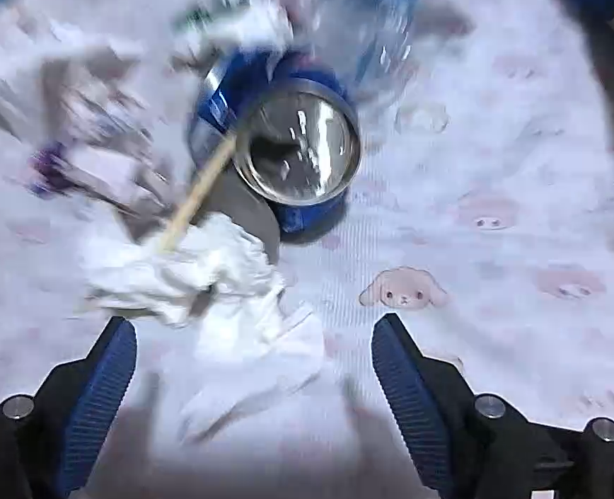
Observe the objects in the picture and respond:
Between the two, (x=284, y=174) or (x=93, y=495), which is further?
(x=284, y=174)

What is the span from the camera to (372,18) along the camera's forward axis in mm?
231

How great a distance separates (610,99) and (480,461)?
0.262 meters

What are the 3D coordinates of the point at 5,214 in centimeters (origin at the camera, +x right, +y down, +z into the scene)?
(-20.6, -2.0, 24.6)

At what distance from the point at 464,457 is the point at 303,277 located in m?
0.145

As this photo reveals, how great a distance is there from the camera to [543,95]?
0.236 m

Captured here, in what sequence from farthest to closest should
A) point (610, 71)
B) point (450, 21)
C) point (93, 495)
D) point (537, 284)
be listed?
point (450, 21), point (610, 71), point (537, 284), point (93, 495)

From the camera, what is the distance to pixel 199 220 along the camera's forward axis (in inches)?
7.99

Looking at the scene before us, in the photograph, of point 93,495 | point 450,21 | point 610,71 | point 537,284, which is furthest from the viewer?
point 450,21

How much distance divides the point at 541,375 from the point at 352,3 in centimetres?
22.8

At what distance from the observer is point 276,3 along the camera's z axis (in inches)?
10.00

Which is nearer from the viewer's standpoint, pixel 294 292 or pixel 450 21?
pixel 294 292

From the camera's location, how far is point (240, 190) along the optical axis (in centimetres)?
19.8

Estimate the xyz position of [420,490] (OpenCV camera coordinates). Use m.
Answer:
(0.044, 0.089, 0.139)

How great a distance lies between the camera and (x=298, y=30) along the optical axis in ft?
0.795

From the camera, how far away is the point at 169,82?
11.16 inches

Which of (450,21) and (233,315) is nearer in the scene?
(233,315)

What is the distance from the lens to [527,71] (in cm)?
24.6

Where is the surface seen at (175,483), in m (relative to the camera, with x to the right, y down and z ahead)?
(-0.045, 0.086, 0.137)

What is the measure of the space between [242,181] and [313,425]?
0.363 feet

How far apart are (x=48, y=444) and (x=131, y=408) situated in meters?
0.097

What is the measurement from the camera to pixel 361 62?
236 mm

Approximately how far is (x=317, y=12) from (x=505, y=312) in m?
0.207
